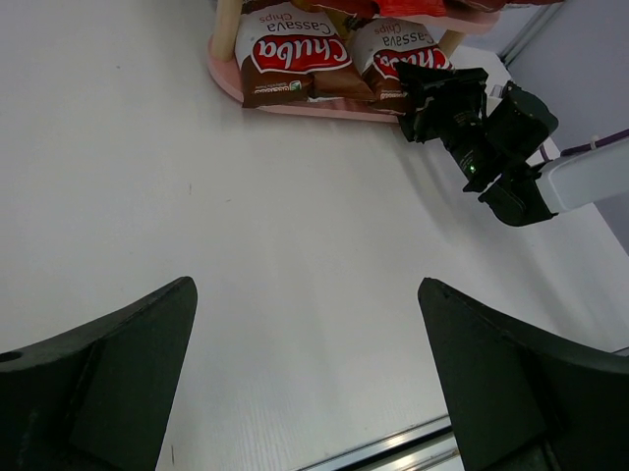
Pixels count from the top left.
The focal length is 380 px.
<question>Depth reading at the surface at x=481, y=370?</question>
<answer>About 10.0 cm.</answer>
<question>What's the distance from my viewpoint to the surface at x=38, y=267?</question>
<answer>About 35.6 cm.</answer>
<question>Could you check if the surface at x=552, y=345 is closer to the camera than 5.7 cm? Write 1 for yes and 0 for no.</question>
<answer>0</answer>
<question>Please tell me the depth of the surface at x=559, y=246 as seen from the camera.</question>
<answer>About 64.7 cm.</answer>
<question>Could you estimate how far the surface at x=604, y=448 is from the camera?</question>
<answer>About 6.2 cm.</answer>
<question>How far does the camera sit from the surface at x=559, y=182?</question>
<answer>About 43.3 cm.</answer>
<question>What's the distance from my viewpoint to the surface at x=241, y=110?</question>
<answer>About 54.1 cm.</answer>
<question>How far are the surface at x=38, y=267 and the surface at x=481, y=370 from each other?</question>
<answer>About 39.8 cm.</answer>
